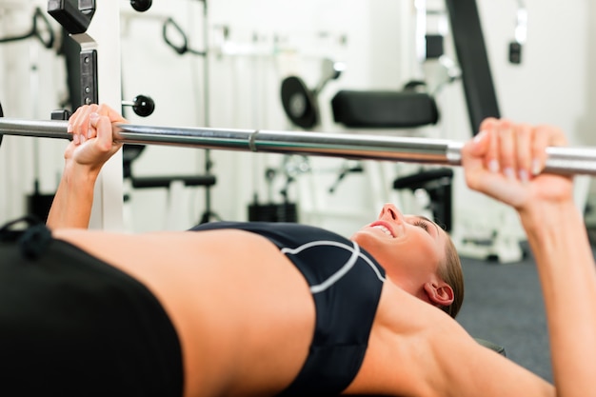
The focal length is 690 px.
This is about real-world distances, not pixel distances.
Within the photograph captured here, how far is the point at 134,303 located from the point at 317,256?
0.37 m

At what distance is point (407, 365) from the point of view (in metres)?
1.17

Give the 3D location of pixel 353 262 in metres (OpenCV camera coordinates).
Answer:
(0.09, 0.11, 1.17)

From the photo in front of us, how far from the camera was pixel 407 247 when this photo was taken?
1433 mm

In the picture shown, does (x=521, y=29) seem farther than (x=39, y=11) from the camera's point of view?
Yes

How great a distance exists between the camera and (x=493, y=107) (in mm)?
4246

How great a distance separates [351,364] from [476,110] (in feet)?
11.0

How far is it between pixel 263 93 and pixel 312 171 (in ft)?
2.50

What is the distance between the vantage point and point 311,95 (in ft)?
13.9

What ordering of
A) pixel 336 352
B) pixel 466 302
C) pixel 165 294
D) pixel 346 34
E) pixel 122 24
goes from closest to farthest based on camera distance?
pixel 165 294 → pixel 336 352 → pixel 466 302 → pixel 122 24 → pixel 346 34

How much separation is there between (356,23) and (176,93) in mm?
1697

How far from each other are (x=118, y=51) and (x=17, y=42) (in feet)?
8.83

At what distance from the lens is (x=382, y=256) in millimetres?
1416

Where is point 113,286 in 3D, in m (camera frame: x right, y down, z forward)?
(-0.24, 0.11, 0.88)

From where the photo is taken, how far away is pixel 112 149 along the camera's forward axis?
1553mm

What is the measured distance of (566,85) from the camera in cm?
584

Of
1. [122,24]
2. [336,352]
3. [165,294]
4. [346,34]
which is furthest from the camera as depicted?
[346,34]

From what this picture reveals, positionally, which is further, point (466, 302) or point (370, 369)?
point (466, 302)

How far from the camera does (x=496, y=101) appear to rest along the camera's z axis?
428 cm

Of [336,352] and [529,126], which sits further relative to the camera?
[336,352]

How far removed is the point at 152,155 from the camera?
15.1ft

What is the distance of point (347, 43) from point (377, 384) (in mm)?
4588

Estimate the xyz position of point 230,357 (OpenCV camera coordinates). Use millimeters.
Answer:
(-95, 225, 969)
